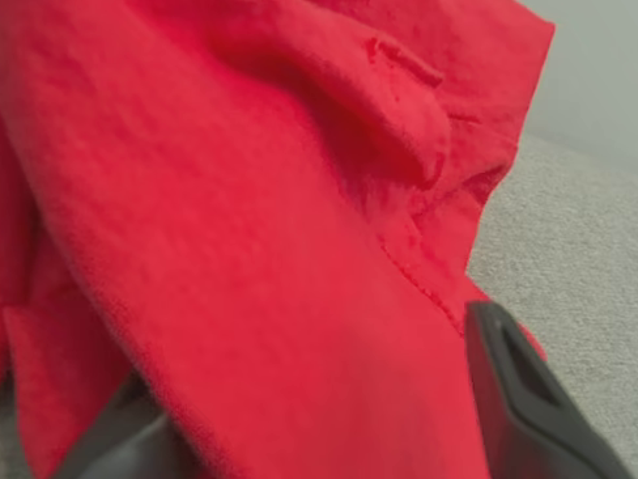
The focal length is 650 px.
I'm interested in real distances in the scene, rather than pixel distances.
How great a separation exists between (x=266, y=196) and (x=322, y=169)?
1.9 centimetres

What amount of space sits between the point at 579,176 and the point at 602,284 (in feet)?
0.336

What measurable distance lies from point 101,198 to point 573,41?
72.1 cm

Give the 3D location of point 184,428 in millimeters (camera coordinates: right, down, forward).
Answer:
(-17, 23, 78)

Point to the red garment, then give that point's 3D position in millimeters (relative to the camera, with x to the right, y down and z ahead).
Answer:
(239, 189), at (-12, -7, 97)

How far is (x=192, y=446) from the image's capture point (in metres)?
0.083

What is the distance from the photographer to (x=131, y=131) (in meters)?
0.089

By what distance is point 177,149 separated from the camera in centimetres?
9.2

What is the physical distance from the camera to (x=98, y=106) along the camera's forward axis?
0.088 metres

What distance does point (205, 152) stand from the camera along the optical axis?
9.5 centimetres

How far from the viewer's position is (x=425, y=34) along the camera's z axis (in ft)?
0.525

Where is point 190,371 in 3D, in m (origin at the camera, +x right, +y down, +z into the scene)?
(-0.016, 0.017, 0.081)

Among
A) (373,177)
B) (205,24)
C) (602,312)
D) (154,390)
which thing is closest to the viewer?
(154,390)

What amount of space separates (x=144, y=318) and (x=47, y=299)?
40mm

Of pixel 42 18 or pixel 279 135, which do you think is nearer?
pixel 42 18

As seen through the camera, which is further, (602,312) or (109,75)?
(602,312)

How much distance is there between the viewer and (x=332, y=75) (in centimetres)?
11.0

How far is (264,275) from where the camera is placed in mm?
94
